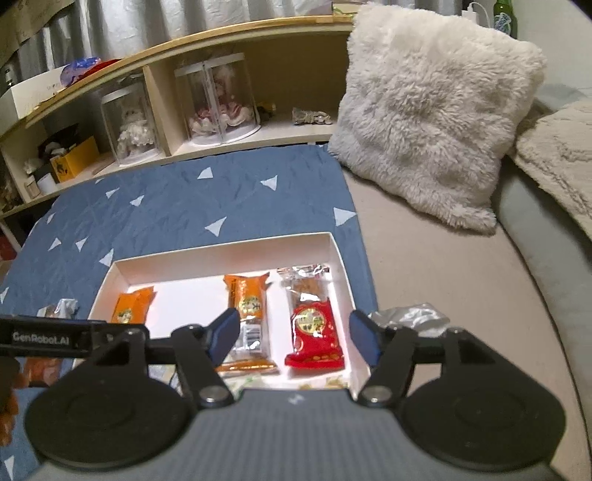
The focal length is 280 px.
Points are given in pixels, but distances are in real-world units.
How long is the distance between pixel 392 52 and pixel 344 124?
171 millimetres

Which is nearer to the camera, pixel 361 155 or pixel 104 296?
pixel 104 296

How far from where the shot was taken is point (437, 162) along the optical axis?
1.171 feet

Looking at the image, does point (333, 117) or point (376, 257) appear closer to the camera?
point (376, 257)

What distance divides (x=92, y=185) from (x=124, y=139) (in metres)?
0.151

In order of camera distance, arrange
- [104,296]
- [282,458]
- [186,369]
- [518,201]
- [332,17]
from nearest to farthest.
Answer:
[282,458] → [186,369] → [104,296] → [518,201] → [332,17]

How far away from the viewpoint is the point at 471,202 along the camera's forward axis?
1.203 feet

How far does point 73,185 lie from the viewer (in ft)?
2.023

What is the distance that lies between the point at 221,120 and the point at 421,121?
0.445 meters

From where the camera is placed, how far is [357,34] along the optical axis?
1.266 feet

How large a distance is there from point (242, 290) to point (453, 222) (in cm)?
33.1

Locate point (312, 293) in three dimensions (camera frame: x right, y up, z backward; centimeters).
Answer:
(1.7, -4.7, -29.3)

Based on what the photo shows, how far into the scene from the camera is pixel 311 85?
2.346 ft

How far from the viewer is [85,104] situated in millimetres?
692

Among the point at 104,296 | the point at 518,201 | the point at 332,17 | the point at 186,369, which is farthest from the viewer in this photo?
the point at 332,17

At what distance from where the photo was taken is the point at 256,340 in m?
0.256

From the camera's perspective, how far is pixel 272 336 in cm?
28.9

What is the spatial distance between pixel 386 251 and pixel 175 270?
29.6 cm

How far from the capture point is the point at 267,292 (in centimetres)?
33.2

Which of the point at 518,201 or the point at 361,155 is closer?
the point at 518,201

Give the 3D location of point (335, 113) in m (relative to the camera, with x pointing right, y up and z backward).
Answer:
(0.108, 0.380, -0.691)

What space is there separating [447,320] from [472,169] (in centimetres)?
23.1

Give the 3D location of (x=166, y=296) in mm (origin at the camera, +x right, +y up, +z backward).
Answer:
(-176, -62, -341)
